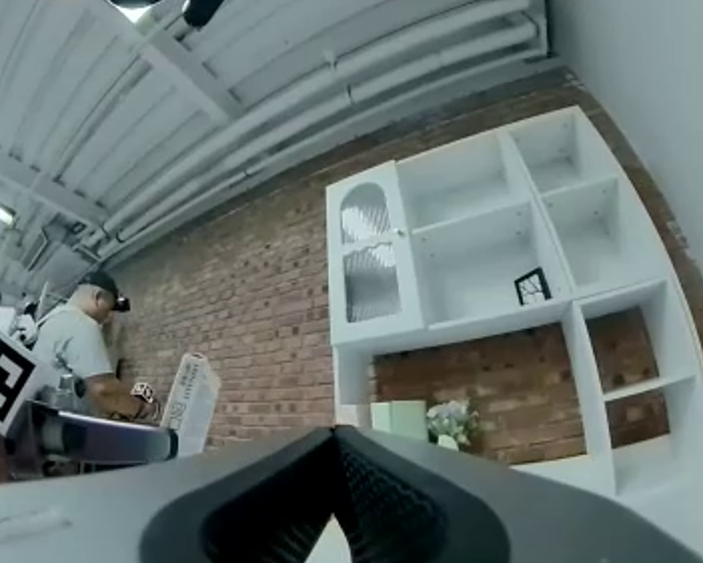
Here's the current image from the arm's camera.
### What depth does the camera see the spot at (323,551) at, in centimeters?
Roughly 52 centimeters.

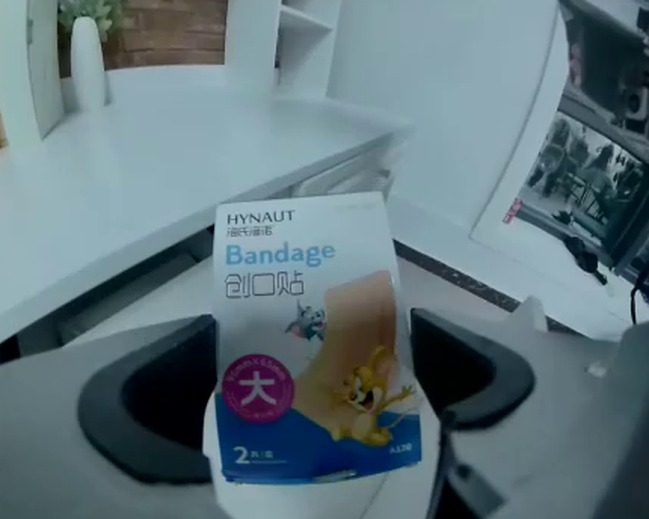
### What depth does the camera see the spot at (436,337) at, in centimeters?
Roughly 10 centimeters.

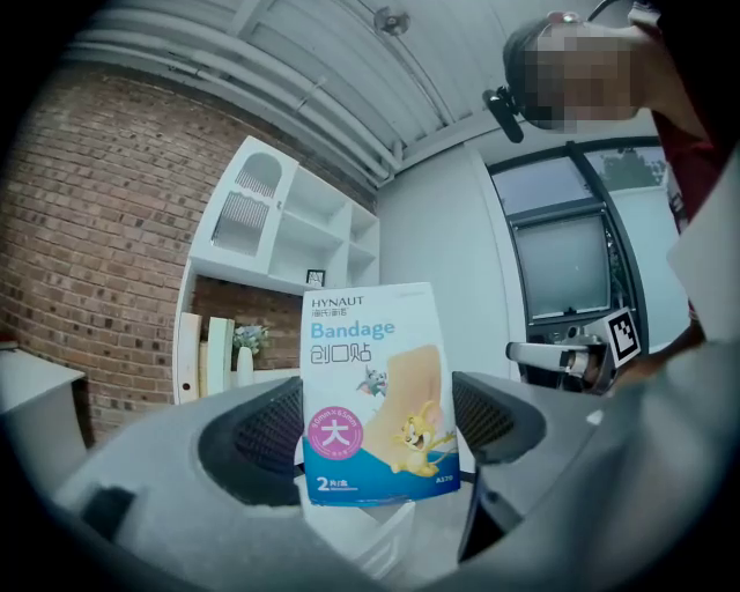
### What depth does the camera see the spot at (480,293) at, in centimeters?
Roughly 100 centimeters.

